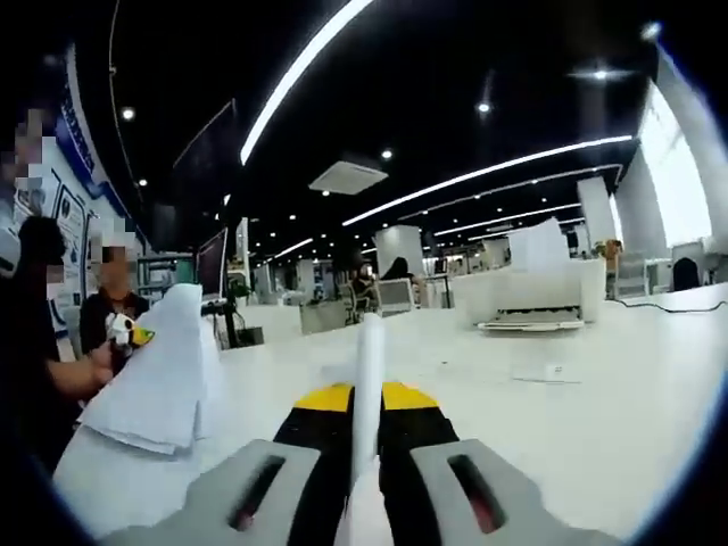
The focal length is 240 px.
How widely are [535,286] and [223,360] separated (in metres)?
0.80

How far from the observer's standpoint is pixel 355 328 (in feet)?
2.79

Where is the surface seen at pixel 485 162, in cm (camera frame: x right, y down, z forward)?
(219.1, -207.9, 360.5)

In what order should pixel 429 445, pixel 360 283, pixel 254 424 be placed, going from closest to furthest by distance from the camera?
pixel 429 445 → pixel 254 424 → pixel 360 283

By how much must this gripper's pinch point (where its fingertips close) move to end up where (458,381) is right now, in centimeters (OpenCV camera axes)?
(12.5, 9.7, 17.6)

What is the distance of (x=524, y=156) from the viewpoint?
2974mm

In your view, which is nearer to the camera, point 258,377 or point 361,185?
point 258,377

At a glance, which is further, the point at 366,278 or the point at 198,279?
the point at 366,278

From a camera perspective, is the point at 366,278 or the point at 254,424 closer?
the point at 254,424

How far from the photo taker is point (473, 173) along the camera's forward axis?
3705 millimetres

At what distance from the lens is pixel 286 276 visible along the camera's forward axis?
547.0 centimetres

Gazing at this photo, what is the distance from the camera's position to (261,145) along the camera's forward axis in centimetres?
264.6

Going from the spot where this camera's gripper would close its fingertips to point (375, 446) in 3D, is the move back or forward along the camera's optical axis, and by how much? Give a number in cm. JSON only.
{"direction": "back", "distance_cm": 5.3}

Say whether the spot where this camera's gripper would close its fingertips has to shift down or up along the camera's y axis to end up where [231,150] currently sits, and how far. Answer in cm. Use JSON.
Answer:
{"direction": "up", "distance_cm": 48.3}

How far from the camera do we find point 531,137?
2.66 metres

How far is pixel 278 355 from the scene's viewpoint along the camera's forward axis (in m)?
0.55

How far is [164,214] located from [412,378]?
72.67 inches

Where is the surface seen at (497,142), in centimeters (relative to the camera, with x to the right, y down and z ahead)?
(215.5, -216.6, 300.2)

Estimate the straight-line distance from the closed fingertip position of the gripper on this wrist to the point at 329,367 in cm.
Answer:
34.3

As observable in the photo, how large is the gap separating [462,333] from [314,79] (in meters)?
2.56

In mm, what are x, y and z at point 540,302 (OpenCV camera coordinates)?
(451, 66, 490)

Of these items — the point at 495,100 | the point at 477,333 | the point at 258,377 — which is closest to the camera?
the point at 258,377

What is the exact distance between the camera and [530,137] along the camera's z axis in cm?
267.2

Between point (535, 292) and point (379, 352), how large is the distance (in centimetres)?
57.7

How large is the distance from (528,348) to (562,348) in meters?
0.07

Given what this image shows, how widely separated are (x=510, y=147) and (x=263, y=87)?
375.4cm

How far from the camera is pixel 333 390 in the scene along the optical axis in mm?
108
